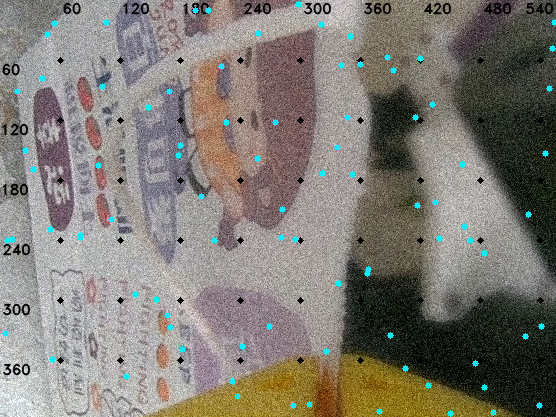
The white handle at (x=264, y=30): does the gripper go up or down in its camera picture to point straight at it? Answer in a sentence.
In this camera frame, the fingers aim at the white handle at (x=264, y=30) once they move up.
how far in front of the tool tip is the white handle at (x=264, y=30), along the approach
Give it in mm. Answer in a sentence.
Ignoring sideways offset, the white handle at (x=264, y=30) is ahead of the fingertips along the approach axis by 36 mm.
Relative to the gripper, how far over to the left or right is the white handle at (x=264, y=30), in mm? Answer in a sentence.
The horizontal offset in the image from the tool tip to the white handle at (x=264, y=30) is 12 mm left.
